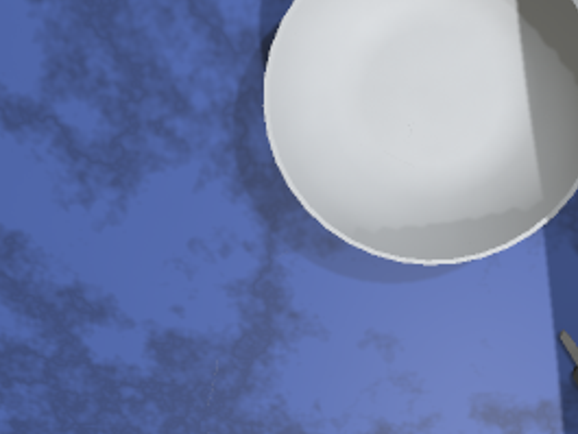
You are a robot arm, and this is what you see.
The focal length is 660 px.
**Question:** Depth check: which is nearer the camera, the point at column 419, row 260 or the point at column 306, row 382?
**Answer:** point at column 419, row 260

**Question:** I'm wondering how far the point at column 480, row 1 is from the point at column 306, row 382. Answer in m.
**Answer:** 0.280

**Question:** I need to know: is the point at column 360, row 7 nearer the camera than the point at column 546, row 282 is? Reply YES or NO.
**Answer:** YES

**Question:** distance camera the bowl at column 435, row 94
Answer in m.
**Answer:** 0.370

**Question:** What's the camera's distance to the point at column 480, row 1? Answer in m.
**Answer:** 0.342

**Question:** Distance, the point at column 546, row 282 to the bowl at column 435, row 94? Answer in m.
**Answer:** 0.144

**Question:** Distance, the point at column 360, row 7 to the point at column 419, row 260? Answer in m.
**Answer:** 0.147

